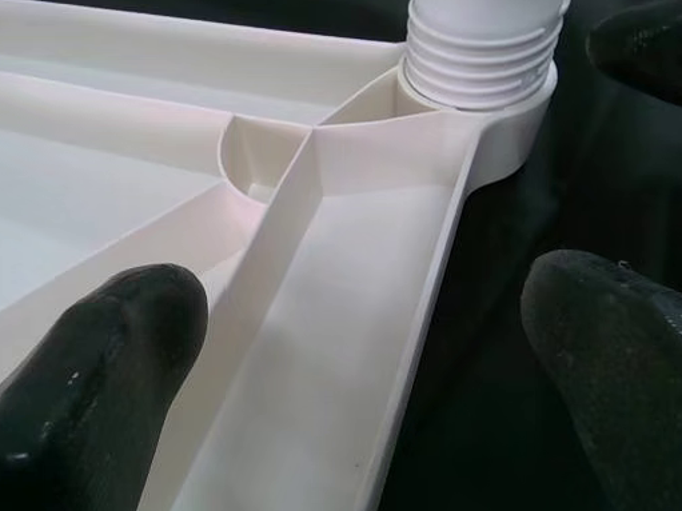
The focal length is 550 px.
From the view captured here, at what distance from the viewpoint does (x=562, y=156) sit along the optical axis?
0.216 meters

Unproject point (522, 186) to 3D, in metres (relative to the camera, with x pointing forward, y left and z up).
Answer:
(0.210, -0.069, 0.027)

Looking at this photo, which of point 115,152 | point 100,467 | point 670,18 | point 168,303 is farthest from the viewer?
point 115,152

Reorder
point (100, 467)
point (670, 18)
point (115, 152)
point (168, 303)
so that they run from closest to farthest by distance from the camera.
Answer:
point (100, 467)
point (168, 303)
point (670, 18)
point (115, 152)

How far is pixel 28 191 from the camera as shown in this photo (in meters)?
0.220

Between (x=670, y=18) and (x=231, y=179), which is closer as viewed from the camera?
(x=670, y=18)

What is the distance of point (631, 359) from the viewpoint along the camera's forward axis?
0.245ft

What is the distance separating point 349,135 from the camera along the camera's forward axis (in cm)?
19.2

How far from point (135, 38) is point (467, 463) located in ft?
0.762

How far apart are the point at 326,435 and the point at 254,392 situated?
2.5 centimetres

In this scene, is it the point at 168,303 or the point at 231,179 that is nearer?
the point at 168,303

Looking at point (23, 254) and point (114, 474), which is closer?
point (114, 474)

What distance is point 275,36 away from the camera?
0.227 m

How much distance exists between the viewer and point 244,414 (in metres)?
0.153

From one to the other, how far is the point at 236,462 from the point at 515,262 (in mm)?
112

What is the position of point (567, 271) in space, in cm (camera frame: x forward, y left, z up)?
(9.0, -3.7, -0.3)

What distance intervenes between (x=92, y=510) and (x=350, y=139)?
5.99 inches

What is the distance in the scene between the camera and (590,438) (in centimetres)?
8.5

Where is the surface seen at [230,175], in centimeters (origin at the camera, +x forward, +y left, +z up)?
(19.6, 4.1, 2.9)

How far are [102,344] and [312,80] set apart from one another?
0.635 feet

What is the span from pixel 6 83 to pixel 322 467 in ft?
0.688

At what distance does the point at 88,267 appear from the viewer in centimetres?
15.3

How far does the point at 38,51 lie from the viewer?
28.0 centimetres
